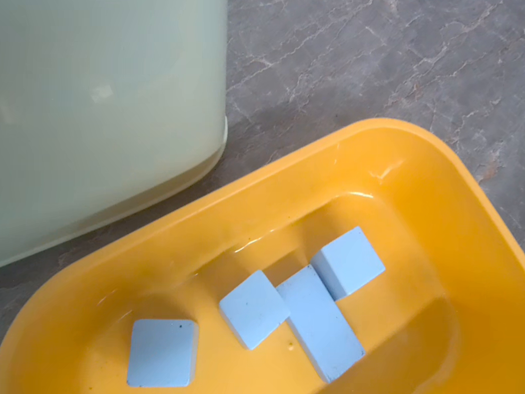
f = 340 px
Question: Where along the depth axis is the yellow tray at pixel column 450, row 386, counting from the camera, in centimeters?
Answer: The camera is 20.8 centimeters from the yellow tray at pixel column 450, row 386.

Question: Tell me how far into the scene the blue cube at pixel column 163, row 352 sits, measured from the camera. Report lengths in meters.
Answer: It's roughly 0.169 meters from the lens.

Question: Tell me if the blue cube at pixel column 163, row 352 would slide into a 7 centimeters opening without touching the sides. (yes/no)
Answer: Yes

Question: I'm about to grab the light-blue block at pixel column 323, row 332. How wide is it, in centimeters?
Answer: Best guess: 3.0 centimeters.

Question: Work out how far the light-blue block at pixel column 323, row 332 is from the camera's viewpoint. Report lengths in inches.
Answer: About 7.8 inches from the camera.

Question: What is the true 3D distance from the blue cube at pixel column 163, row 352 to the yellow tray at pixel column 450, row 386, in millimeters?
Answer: It comes to 172 millimeters.

